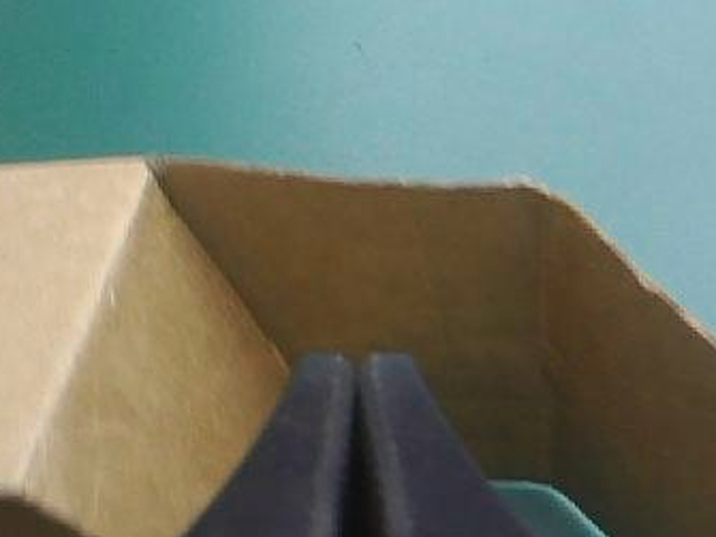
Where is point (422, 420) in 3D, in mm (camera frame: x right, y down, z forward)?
(6, 14, 104)

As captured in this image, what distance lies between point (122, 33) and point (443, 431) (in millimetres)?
466

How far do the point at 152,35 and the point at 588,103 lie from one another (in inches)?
8.63

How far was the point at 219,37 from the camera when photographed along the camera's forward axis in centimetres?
51.8

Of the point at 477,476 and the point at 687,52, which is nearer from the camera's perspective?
the point at 477,476

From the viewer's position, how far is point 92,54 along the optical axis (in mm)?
525

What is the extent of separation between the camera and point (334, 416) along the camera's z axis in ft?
0.338

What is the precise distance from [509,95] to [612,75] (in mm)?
47

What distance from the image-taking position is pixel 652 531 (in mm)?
360

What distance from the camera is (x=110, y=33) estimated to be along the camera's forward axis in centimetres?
53.0

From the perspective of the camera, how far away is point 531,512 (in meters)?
0.400

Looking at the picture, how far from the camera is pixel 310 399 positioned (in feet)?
0.349

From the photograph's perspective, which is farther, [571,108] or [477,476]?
[571,108]

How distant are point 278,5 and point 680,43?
196 mm

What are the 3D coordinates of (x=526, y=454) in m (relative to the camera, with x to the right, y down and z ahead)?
(0.061, 0.067, 0.393)

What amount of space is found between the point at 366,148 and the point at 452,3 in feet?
0.305

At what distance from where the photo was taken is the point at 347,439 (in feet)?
0.333

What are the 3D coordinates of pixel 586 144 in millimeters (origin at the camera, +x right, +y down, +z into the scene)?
(101, -55, 463)

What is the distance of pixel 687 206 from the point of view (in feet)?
1.455
